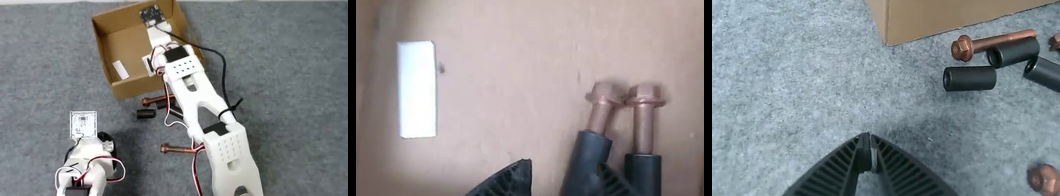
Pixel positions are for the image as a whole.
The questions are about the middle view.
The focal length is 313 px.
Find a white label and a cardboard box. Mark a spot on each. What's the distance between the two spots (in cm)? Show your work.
White label: pixel (417, 88), depth ≈ 16.7 cm
Cardboard box: pixel (503, 13), depth ≈ 17.6 cm
Difference in the image plane ≈ 6.2 cm
Depth difference = 17.6 - 16.7 = 0.9 cm
Distance = √(difference in the image plane² + depth difference²) = √(6.2² + 0.9²) = 6.3 cm
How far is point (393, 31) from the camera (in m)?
0.172
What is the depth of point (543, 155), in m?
0.167
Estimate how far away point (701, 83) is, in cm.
17.5
